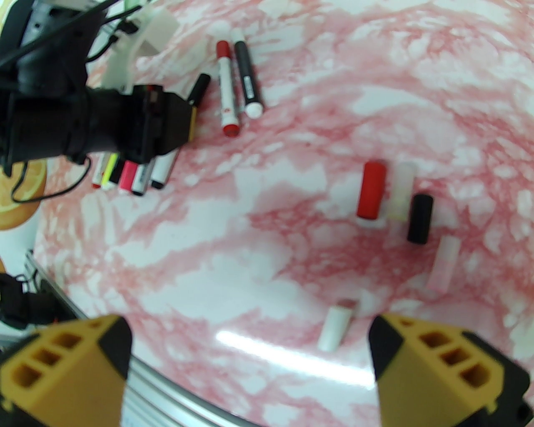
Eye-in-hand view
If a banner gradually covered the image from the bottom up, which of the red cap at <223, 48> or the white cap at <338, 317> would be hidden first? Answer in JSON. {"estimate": "the white cap"}
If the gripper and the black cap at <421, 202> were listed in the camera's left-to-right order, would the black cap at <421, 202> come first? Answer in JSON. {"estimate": "no"}
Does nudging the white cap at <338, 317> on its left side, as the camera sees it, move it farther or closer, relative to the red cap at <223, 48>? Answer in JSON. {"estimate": "farther"}
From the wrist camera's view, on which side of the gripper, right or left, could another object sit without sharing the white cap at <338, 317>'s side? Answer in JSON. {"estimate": "left"}
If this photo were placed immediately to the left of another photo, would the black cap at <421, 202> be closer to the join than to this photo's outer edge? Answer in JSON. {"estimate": "yes"}
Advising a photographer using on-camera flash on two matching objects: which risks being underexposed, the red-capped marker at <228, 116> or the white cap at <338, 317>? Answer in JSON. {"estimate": "the red-capped marker"}
